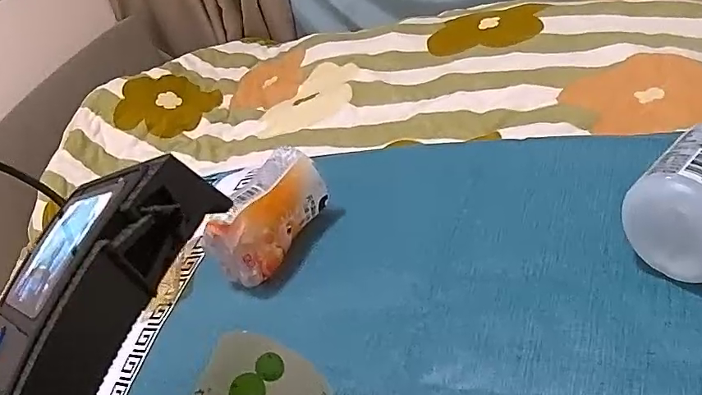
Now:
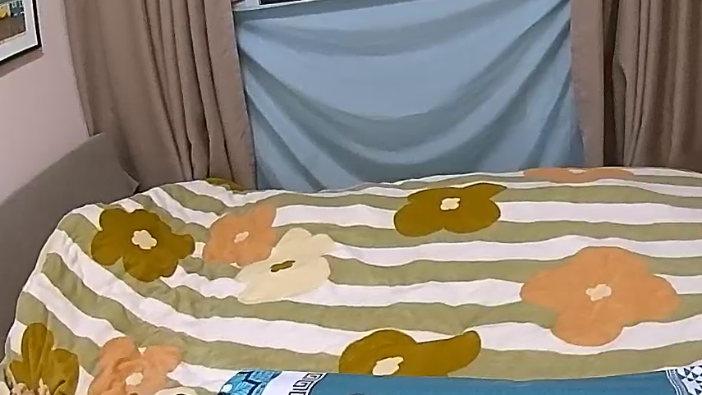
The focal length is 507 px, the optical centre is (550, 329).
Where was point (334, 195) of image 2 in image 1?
[368, 30]
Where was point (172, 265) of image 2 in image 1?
[195, 119]
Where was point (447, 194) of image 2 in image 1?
[486, 15]
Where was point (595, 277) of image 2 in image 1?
[646, 80]
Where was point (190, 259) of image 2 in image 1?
[215, 110]
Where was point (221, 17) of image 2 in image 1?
out of view
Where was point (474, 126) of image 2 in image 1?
out of view
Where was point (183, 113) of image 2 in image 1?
out of view
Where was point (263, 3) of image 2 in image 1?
out of view
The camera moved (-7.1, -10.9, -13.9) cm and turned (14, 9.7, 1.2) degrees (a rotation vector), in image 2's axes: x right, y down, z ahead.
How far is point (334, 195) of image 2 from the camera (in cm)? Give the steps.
Match in image 1: (368, 30)
Lens distortion: too large to triangulate
Depth by eye ≈ 122.4 cm
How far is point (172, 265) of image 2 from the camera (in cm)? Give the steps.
Match in image 1: (195, 119)
Lens distortion: too large to triangulate
Depth by eye ≈ 100.4 cm
